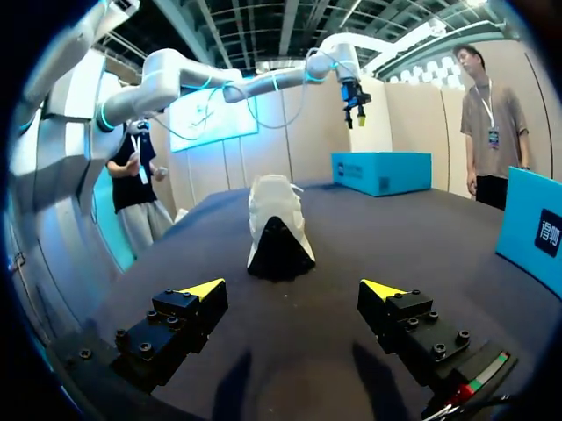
Which is the far one, the spot at <347, 279> or the spot at <271, 108>?
A: the spot at <347, 279> B: the spot at <271, 108>
B

Given the sneaker at <276, 227> and the spot at <330, 74>, return the one farther from the camera.
A: the sneaker at <276, 227> B: the spot at <330, 74>
B

From this vantage point, how far off is the spot at <372, 263>?
A: 5.8 in B: 3.8 in C: 8.9 in D: 2.5 in
C

Roughly how far is the sneaker at <276, 227> from the spot at <271, 108> in the actual scene?
A: 198.7 in B: 81.8 in C: 127.5 in
B

